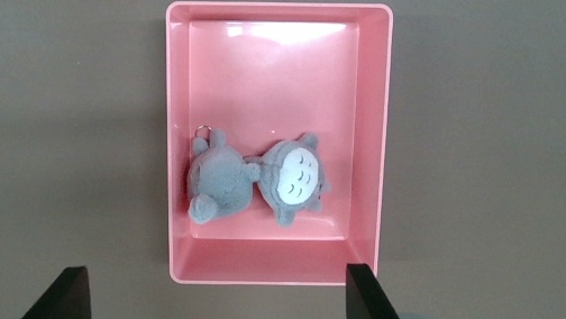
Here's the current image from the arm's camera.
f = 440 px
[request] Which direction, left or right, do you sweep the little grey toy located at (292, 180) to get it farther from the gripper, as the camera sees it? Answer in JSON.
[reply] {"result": "right"}
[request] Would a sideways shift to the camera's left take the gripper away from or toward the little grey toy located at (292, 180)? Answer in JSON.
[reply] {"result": "away from"}
